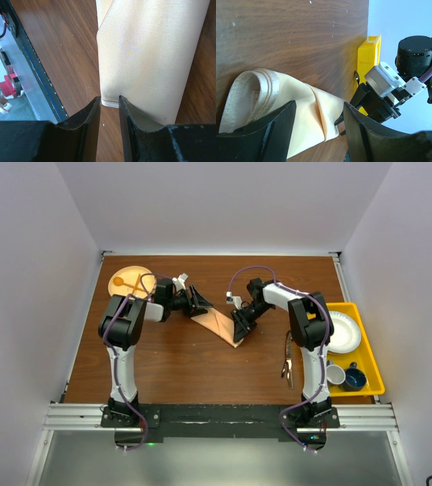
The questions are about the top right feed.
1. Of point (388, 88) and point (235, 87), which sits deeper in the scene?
point (388, 88)
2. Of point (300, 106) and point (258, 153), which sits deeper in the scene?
point (300, 106)
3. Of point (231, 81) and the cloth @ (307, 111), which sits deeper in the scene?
the cloth @ (307, 111)
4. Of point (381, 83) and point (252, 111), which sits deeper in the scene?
point (381, 83)
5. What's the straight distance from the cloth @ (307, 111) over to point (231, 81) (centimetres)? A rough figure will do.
9 cm
